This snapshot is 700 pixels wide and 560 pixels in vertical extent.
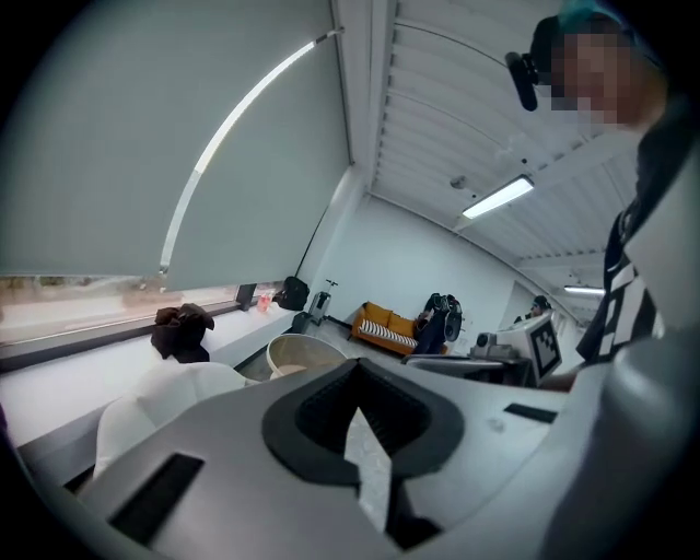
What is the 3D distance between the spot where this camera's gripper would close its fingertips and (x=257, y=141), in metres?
1.10

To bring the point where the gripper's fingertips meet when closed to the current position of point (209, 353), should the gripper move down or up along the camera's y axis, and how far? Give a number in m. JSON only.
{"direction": "down", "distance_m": 0.346}

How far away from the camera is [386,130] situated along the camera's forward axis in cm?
167.7

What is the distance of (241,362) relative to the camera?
1.06 metres

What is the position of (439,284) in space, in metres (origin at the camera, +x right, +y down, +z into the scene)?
(1.745, 0.128, 3.124)

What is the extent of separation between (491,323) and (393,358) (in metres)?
2.60

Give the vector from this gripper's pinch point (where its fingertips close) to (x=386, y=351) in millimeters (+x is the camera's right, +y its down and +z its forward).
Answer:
(588, 1243, 2643)

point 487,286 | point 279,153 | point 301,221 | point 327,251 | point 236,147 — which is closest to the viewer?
point 236,147

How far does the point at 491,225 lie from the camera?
96.42 inches

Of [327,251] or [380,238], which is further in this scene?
[380,238]

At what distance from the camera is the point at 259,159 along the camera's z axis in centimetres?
74.9

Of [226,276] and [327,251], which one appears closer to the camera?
[226,276]

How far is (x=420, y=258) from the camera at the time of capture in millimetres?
3133

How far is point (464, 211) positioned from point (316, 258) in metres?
2.26

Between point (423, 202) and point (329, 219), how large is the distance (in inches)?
78.90

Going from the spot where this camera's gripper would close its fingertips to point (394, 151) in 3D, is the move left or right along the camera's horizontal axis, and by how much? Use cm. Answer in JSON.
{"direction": "right", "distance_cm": 58.9}

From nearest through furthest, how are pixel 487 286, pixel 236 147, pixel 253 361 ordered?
1. pixel 236 147
2. pixel 253 361
3. pixel 487 286

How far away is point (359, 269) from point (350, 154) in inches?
76.82

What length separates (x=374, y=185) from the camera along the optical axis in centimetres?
308.2

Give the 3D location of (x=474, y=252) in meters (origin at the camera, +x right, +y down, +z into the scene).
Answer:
(2.632, -0.578, 3.101)

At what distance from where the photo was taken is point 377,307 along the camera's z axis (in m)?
3.05

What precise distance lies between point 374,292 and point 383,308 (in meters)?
0.36

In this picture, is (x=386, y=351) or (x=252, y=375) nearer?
(x=252, y=375)

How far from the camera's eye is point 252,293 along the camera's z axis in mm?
1321

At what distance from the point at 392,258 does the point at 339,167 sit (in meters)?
1.88

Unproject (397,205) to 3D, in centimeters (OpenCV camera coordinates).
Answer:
(89.5, -148.1, 309.6)

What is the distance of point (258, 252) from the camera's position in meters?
1.17
